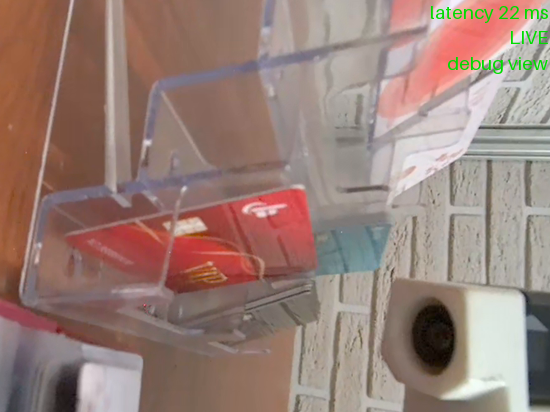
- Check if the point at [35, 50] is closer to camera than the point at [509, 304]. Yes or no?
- Yes.
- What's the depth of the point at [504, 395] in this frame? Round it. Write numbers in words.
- Seventeen centimetres.
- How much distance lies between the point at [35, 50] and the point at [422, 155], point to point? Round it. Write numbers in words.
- Twenty centimetres.
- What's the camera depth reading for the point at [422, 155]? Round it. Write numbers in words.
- Twenty-seven centimetres.
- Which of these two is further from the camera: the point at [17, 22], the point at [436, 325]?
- The point at [436, 325].
